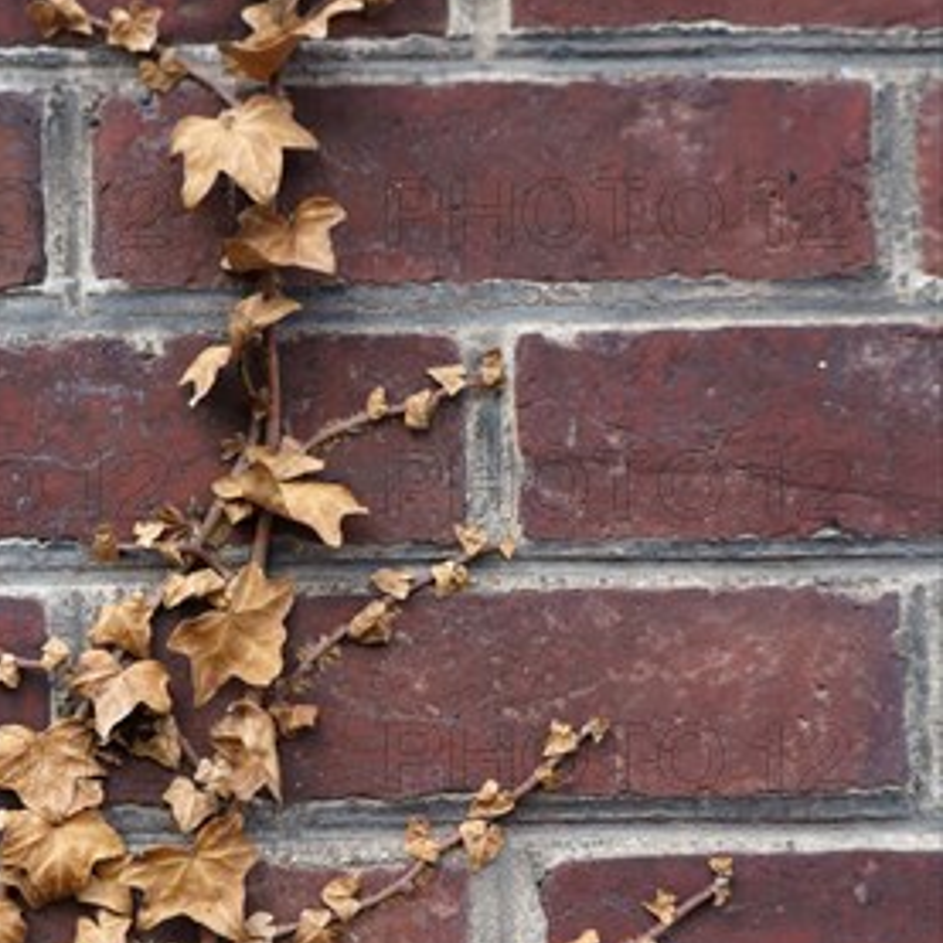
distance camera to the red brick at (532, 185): 94.5 cm.
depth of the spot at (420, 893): 94.1 cm.
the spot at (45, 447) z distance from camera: 94.5 cm.
